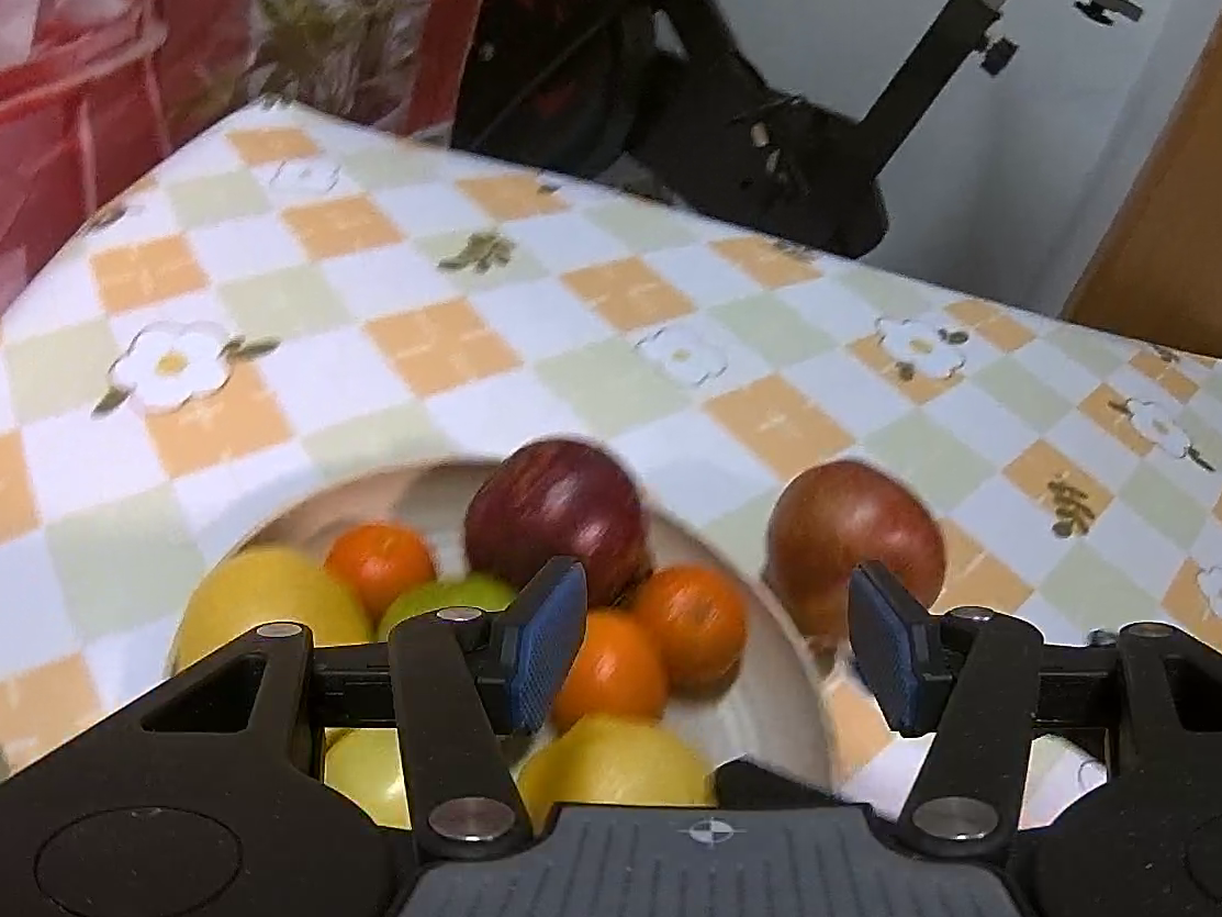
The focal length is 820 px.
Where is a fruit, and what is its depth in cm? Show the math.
Pixel: (561, 494)
Opposite edges: (475, 496), (646, 537)
Apparent size = sqrt((646 - 475)**2 + (537 - 496)**2) = 176 px
True size ~ 5.3 cm
Distance = focal length * true size / apparent size = 820 * 5.3 / 176 = 24.7 cm
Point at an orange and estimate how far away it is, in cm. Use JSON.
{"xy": [616, 673], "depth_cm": 21.7}
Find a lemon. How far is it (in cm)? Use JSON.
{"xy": [609, 757], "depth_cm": 18.3}
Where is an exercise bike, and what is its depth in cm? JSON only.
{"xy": [573, 82], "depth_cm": 116.4}
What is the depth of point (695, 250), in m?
0.48
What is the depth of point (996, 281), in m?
1.35
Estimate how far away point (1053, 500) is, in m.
0.40
